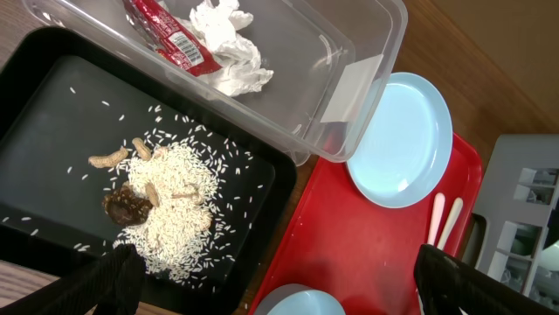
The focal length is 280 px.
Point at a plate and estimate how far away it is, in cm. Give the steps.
Position in the image: (398, 161)
Opposite edges: (377, 203), (435, 87)
Span in pixels = sqrt((435 - 377)^2 + (203 - 87)^2) = 130 px
Physical span: about 18.9 cm
Depth = focal length * physical span / span in pixels = 280 * 18.9 / 130 = 40.7 cm
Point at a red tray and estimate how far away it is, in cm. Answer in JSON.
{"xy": [348, 249], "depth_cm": 38.7}
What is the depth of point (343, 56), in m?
0.37
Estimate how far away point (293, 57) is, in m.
0.35
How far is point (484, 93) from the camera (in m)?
0.50
